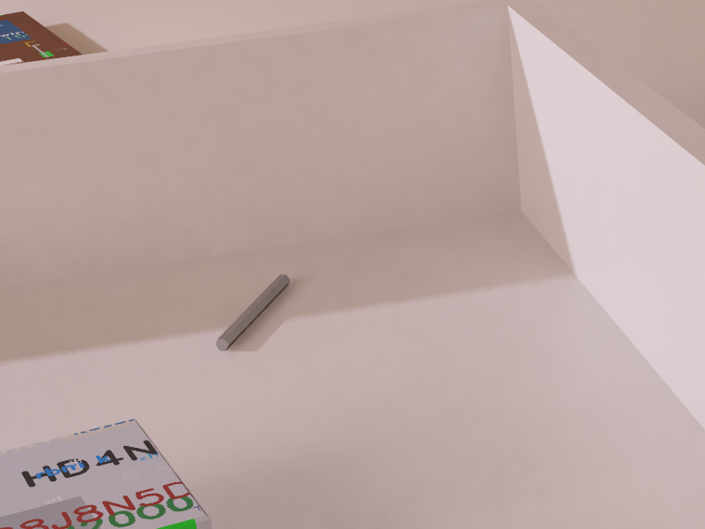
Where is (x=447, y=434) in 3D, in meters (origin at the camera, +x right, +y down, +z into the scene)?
(0.025, 0.044, 0.485)

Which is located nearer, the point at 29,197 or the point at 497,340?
the point at 497,340

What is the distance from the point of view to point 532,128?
61.0 centimetres

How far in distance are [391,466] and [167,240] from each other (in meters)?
0.181

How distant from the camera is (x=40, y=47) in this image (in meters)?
0.922

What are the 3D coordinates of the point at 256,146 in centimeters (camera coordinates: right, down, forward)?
(-3.2, -3.9, 62.1)

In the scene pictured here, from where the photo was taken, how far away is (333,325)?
0.562 meters

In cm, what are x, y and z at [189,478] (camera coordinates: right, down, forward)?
(-4.1, 5.4, 47.6)

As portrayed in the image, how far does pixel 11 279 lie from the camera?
622 mm

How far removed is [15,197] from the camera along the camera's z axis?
613 mm

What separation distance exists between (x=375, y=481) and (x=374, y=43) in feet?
0.649

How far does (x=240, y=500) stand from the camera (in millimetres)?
462

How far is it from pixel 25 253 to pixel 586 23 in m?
0.377

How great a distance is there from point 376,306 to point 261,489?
12.0cm

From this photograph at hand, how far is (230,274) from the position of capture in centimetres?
61.2

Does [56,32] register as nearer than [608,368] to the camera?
No

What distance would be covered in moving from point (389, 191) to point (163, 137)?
0.258 ft

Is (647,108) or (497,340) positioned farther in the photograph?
(497,340)

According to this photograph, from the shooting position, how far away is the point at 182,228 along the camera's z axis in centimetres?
62.6

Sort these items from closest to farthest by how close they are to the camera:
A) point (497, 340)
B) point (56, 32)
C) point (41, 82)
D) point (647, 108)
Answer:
point (647, 108) < point (497, 340) < point (41, 82) < point (56, 32)

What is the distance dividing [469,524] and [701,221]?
3.62 inches

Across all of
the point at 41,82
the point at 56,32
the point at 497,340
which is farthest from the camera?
the point at 56,32

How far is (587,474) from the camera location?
457 millimetres
